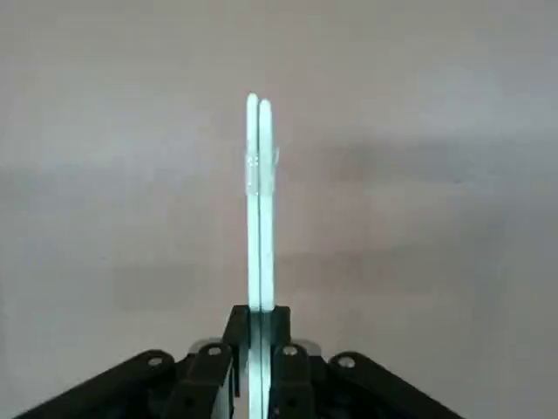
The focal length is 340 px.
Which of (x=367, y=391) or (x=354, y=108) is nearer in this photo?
(x=367, y=391)

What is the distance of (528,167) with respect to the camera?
24.6 cm

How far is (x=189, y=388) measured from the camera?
0.082 metres

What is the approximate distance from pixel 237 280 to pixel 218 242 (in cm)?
3.4

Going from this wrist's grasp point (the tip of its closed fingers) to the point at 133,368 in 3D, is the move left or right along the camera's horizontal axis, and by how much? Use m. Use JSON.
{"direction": "left", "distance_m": 0.035}

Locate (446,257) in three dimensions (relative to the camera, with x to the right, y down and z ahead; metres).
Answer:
(0.128, 0.033, 0.259)

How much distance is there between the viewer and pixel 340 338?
0.892 ft

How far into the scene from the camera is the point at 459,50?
0.235m

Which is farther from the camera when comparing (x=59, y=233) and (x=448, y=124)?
(x=59, y=233)

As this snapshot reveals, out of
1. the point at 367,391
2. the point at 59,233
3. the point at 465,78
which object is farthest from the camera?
the point at 59,233

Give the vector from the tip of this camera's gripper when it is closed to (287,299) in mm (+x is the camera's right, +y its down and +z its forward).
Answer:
(14, 17, 112)

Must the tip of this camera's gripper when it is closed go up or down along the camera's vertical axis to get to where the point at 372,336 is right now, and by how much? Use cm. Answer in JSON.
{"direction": "down", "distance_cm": 4.7}

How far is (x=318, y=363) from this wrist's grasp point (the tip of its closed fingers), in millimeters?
52

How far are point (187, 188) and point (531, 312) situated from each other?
0.285 metres

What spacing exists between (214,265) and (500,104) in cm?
24.3

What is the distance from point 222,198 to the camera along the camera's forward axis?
10.10 inches

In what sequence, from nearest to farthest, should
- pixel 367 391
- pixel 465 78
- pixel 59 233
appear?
pixel 367 391 → pixel 465 78 → pixel 59 233

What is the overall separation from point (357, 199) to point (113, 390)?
0.202 metres

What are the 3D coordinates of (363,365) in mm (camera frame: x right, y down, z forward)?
(25, 45, 100)

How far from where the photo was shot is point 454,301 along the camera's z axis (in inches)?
10.41

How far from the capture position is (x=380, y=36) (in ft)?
0.771

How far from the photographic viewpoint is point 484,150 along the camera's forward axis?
246 millimetres

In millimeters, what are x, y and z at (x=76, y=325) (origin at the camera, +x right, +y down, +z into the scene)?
(-168, 91, 276)

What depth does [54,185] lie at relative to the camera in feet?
0.848

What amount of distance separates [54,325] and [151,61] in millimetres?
225

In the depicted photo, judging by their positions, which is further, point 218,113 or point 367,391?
point 218,113

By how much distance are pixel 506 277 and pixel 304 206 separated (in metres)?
0.167
